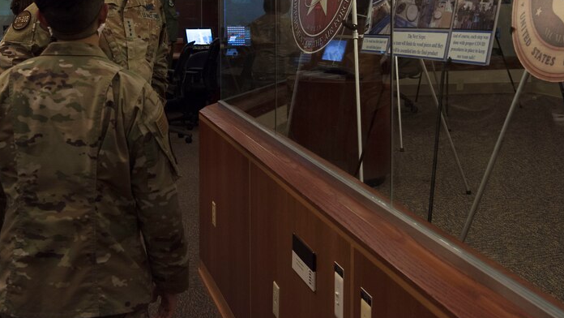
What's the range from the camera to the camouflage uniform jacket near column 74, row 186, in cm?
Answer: 202.4 centimetres
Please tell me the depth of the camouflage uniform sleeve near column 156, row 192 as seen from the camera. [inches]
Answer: 81.3 inches
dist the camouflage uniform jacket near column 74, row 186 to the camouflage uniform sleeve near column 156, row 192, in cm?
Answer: 19.5 centimetres
